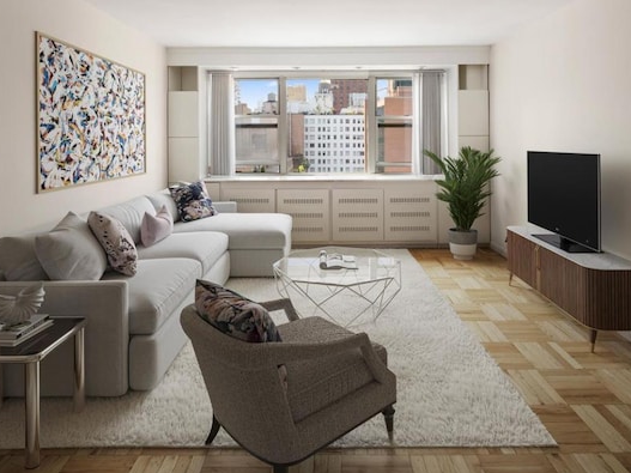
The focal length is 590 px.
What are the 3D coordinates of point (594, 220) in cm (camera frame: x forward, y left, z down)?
(382, -183, -10)

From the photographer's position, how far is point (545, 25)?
528cm

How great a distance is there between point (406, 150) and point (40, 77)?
495 cm

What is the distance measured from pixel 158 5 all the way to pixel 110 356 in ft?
10.5

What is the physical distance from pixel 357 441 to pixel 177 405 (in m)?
0.93

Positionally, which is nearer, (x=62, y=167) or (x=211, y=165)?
(x=62, y=167)

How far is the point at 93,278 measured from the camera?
3.30 metres

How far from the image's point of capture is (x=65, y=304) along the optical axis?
2.92m

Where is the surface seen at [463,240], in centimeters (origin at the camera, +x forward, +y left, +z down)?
(650, -165, 4)

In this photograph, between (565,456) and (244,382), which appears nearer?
(244,382)

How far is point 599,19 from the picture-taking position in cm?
423

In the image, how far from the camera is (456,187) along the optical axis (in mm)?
6591

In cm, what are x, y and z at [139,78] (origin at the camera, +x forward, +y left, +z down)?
(604, 180, -161)

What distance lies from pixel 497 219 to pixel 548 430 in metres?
4.62

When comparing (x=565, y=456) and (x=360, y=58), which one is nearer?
(x=565, y=456)

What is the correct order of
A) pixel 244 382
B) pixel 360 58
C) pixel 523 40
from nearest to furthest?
pixel 244 382, pixel 523 40, pixel 360 58

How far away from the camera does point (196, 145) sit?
23.8 ft

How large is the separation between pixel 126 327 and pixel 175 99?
481 centimetres

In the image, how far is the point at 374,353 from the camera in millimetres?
2281

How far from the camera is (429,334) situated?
392cm

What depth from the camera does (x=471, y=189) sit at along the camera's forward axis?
6.56 metres

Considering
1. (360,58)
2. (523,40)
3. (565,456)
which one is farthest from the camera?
(360,58)

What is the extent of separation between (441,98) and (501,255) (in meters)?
2.22
